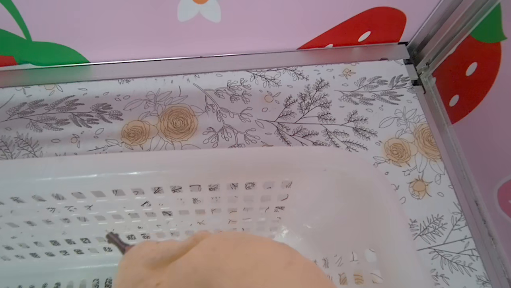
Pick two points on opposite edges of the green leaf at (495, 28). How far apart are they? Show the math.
Physical size ≈ 3.0 cm
Opposite edges: (484, 18), (506, 39)
Apparent size = √((506 − 484)² + (39 − 18)²) = 30 px
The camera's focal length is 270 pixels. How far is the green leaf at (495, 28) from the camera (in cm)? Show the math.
Depth = focal length × physical size / apparent size = 270 × 3.0 / 30 = 27.0 cm
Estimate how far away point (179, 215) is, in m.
0.174
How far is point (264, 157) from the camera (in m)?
0.143
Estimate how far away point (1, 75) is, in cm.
28.5
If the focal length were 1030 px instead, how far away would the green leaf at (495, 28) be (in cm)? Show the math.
Depth = focal length × physical size / apparent size = 1030 × 3.0 / 30 = 103.0 cm
